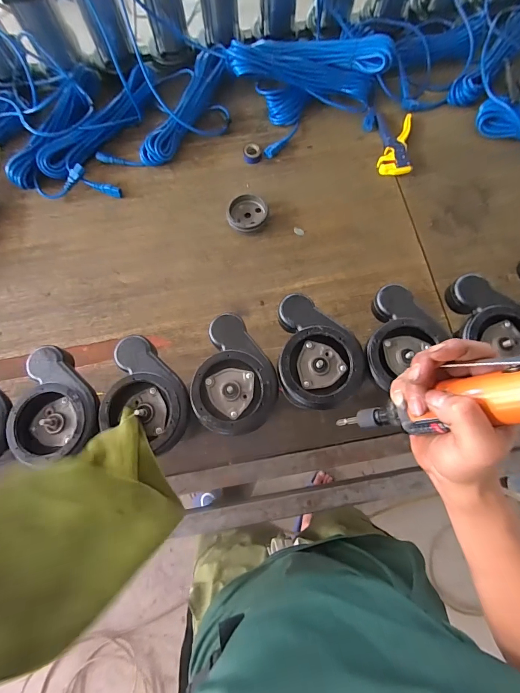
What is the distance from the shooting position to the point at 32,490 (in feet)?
1.175

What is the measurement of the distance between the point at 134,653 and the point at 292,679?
4.153 ft

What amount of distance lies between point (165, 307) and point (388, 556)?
0.578 meters

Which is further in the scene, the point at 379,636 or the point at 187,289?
the point at 187,289

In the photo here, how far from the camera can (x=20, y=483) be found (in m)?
0.358

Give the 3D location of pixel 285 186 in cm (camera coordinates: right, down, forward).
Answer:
(5.8, -36.8, 77.1)

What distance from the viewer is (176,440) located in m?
0.451

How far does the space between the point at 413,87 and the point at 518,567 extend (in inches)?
41.24

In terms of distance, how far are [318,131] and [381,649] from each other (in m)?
0.944

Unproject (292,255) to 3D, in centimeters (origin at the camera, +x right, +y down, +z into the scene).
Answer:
(7.0, -19.7, 72.3)

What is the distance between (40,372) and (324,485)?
115.1 cm

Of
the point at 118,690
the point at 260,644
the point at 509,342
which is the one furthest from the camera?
the point at 118,690

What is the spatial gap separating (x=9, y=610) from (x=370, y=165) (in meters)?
0.934

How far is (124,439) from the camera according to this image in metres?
0.434

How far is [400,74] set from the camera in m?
0.817

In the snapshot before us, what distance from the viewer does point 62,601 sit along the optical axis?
0.299 meters

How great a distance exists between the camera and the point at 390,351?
476 mm

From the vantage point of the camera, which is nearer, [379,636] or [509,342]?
[379,636]

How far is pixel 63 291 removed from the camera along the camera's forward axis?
2.332ft

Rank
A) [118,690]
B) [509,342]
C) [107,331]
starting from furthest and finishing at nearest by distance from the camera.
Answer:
[118,690]
[107,331]
[509,342]

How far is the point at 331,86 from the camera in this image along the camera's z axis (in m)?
0.804

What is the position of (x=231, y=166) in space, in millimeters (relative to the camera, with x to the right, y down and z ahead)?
(-67, -426, 790)

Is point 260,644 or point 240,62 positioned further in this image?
point 240,62
